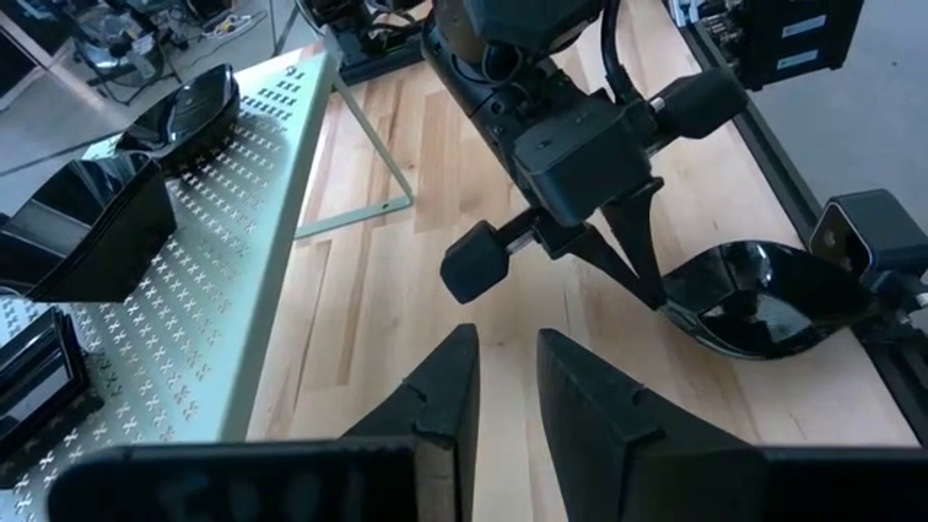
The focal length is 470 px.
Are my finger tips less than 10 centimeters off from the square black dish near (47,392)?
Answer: nope
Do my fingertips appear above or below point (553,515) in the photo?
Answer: above
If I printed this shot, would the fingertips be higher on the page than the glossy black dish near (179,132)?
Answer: nope
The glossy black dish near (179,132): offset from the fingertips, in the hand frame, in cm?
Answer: left by 18.6 centimeters, then up by 3.5 centimeters, then forward by 19.4 centimeters
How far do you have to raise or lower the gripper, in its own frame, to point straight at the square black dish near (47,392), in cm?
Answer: down by 5.8 centimeters
